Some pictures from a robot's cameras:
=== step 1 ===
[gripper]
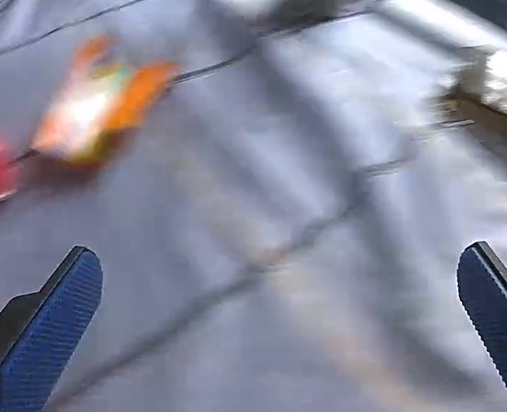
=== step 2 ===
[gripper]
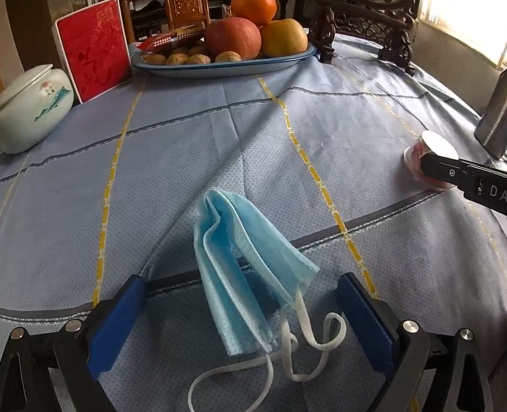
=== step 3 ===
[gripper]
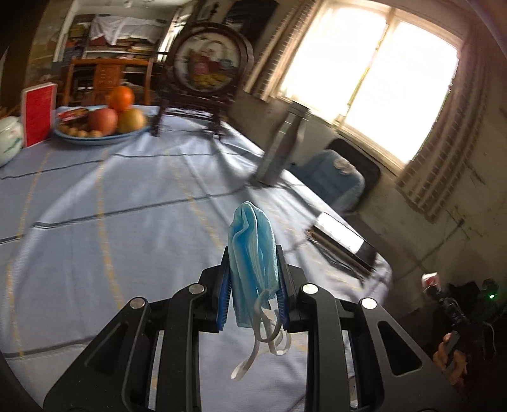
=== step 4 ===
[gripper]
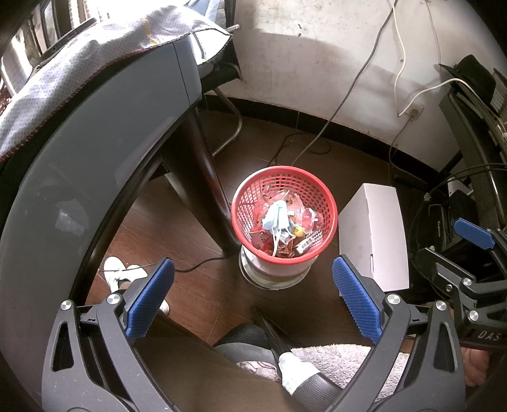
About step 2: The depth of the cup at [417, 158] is 16 cm.
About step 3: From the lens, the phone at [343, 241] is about 37 cm away.
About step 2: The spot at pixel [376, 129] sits 21 cm from the camera.
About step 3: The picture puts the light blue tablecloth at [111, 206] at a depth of 24 cm.
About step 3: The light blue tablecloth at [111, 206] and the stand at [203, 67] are 46 cm apart.
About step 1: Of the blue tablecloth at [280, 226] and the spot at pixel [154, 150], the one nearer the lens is the blue tablecloth at [280, 226].
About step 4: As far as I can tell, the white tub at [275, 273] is 47 cm from the camera.
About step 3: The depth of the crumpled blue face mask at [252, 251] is 10 cm.
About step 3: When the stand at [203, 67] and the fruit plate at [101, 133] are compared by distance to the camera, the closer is the fruit plate.
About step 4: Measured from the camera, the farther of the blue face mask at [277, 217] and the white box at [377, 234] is the white box.
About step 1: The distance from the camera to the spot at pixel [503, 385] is 17 cm.
